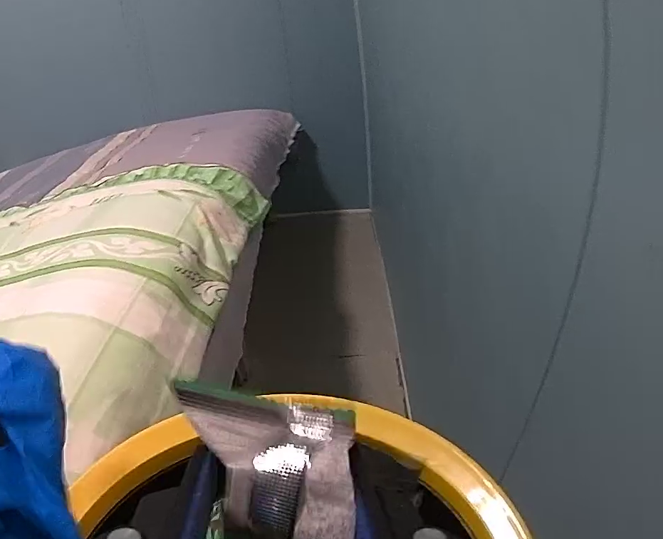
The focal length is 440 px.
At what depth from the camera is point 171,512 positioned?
7.6 cm

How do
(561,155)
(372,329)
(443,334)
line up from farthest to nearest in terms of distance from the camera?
(372,329) > (443,334) > (561,155)

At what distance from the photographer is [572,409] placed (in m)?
0.239

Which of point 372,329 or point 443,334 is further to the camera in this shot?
point 372,329

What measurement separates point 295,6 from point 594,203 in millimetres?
1521

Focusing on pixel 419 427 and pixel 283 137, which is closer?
pixel 419 427

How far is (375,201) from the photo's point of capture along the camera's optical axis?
5.310 feet

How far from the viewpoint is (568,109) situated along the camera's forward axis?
0.229m

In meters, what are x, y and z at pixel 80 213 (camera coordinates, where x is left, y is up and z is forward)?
(0.417, 0.110, 0.649)

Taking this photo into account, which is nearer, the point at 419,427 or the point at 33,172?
the point at 419,427

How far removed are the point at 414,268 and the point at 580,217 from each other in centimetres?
65.2

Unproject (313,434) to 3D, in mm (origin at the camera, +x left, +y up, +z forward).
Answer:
(4, -36, 92)

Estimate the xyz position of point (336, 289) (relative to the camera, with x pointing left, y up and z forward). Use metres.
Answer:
(-0.015, -0.062, 1.344)

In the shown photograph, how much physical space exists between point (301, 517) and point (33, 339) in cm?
39.9

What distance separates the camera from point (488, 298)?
0.416 m

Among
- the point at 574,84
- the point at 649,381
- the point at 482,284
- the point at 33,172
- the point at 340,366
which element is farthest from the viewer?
the point at 33,172

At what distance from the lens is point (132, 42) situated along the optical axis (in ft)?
4.660

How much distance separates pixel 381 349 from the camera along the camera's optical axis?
1.089m

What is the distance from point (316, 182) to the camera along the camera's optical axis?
5.775 feet

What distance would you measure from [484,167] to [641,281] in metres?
0.255

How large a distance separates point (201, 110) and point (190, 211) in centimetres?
113.3

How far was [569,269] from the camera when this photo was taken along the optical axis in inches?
9.86

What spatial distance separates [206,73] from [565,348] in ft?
5.299
